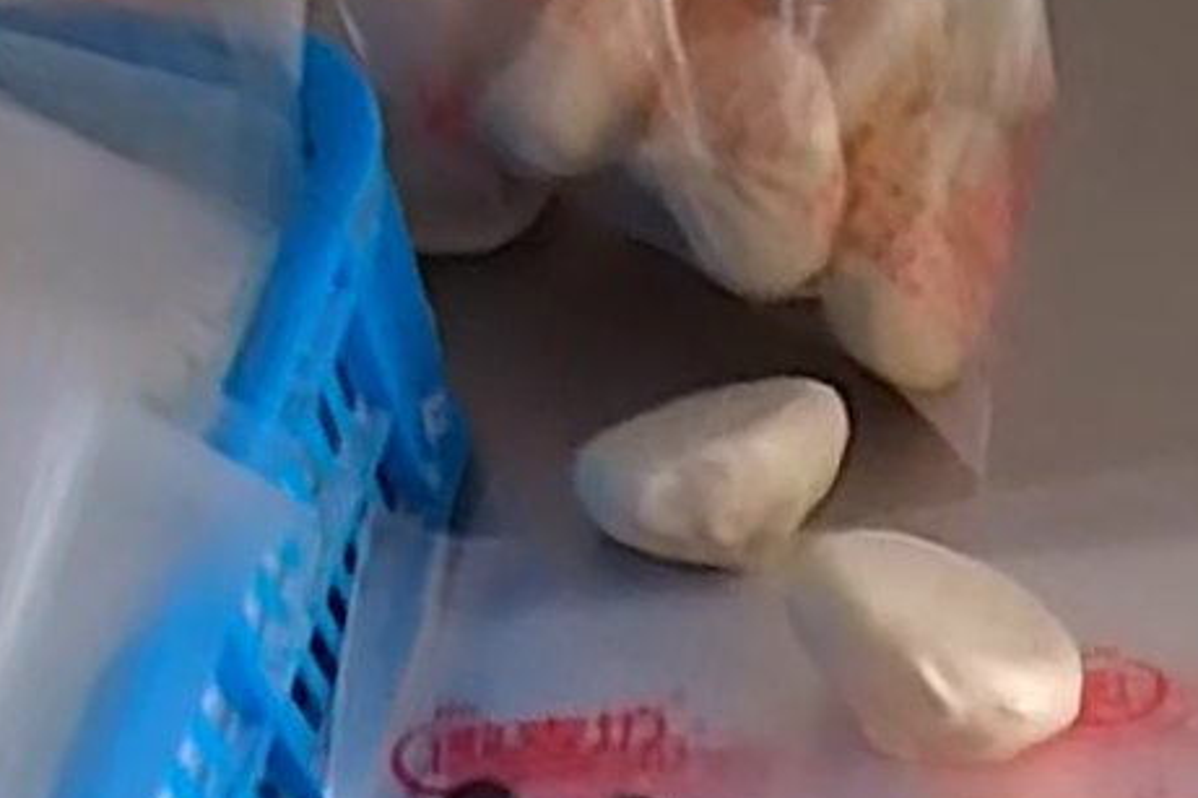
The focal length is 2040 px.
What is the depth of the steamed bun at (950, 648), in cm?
51.9
